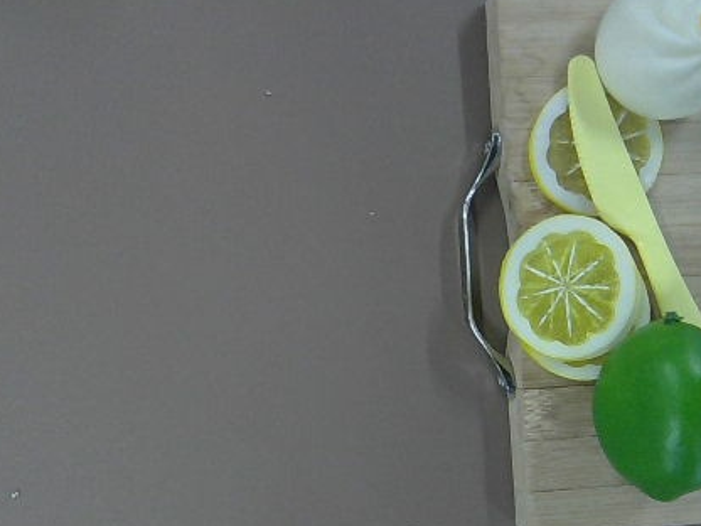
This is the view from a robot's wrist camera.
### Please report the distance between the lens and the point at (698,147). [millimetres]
360

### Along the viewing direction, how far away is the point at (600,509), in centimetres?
34.3

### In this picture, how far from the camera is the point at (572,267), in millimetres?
331

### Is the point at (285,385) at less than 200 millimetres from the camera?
No.

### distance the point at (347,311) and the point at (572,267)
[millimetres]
95

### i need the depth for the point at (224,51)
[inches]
13.6

